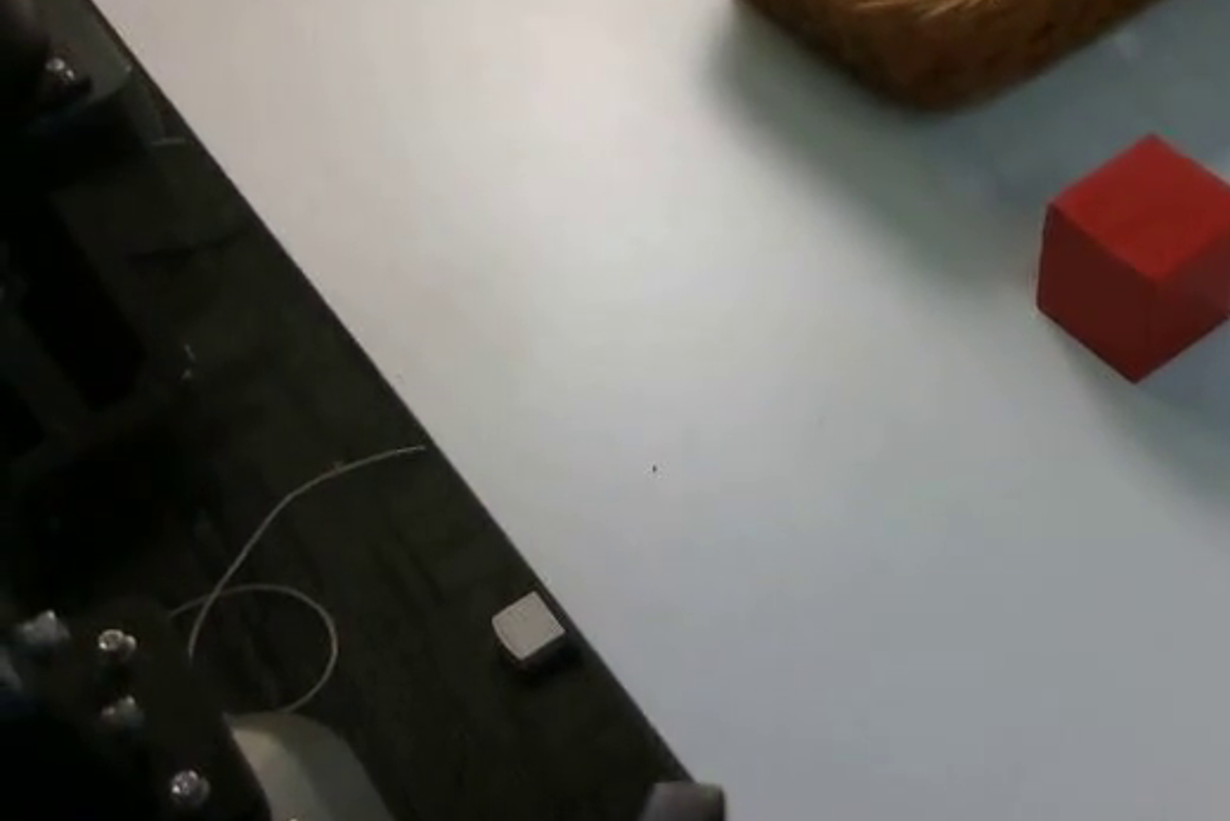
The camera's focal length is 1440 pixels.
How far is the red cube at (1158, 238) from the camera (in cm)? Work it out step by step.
Real size ≈ 6.6 cm
Endpoints: (1079, 337), (1211, 173)
Apparent size = √((1211 − 1079)² + (337 − 173)²) = 211 px
Distance from the camera = focal length × real size / apparent size = 1440 × 6.6 / 211 = 45.0 cm
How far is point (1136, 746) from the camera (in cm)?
41.0
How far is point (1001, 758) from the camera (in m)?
0.411
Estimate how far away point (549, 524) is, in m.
0.475
